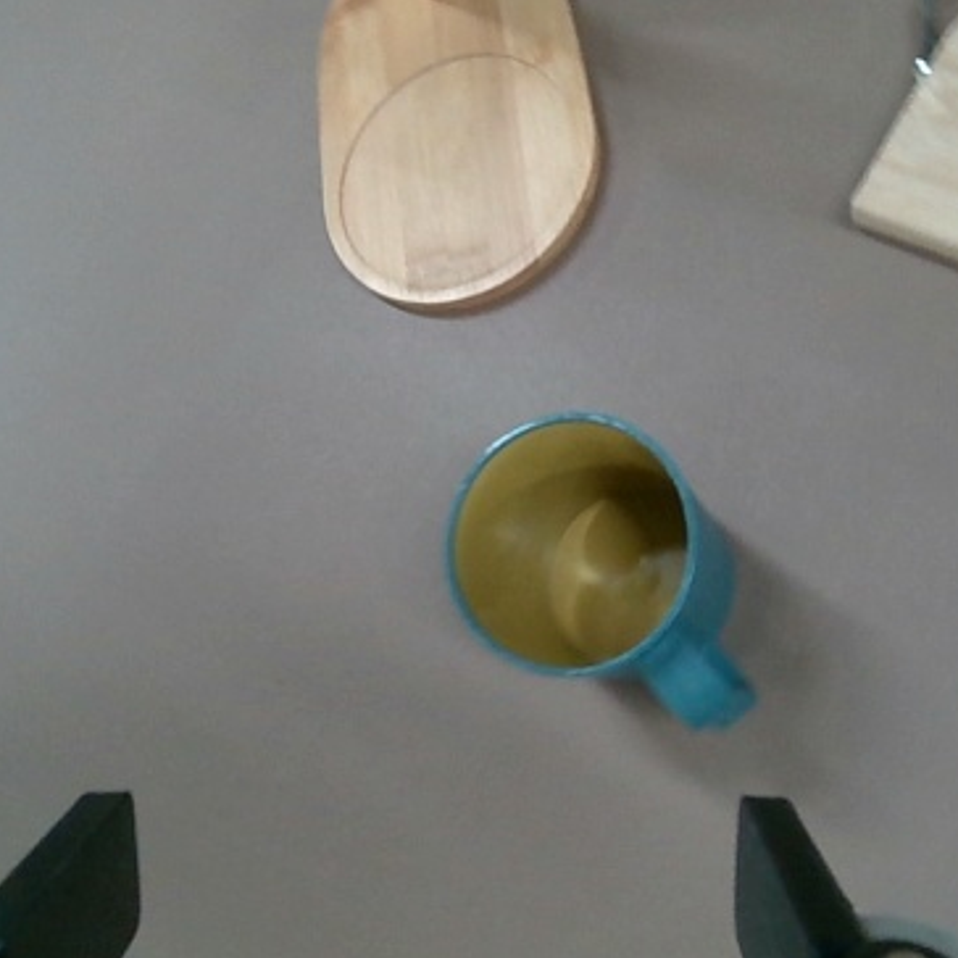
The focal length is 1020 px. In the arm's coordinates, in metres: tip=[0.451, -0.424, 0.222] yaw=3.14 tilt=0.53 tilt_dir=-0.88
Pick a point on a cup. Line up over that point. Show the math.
Cup: pixel (588, 561)
Where the gripper would land: (704, 818)
Gap right in the picture ≈ -0.036 m
Gap up in the picture ≈ 0.098 m
Picture right, in the arm's axes = (cos(yaw), sin(yaw)) = (cos(3.14), sin(3.14)) = (-1.000, 0.002)
Picture up, in the arm's axes = (-sin(yaw), cos(yaw)) = (-0.002, -1.000)
Move = gap right × picture right + gap up × picture up = -0.036 × (-1.000, 0.002) + 0.098 × (-0.002, -1.000) = (0.036, -0.098) m
Goal = tip + move = (0.451, -0.424) + (0.036, -0.098) = (0.487, -0.522) m
Distance to move = √(0.036² + (-0.098)²) = 0.104 m
Already lined up (within 0.02 m)? 0.104 ≥ 0.02, so no
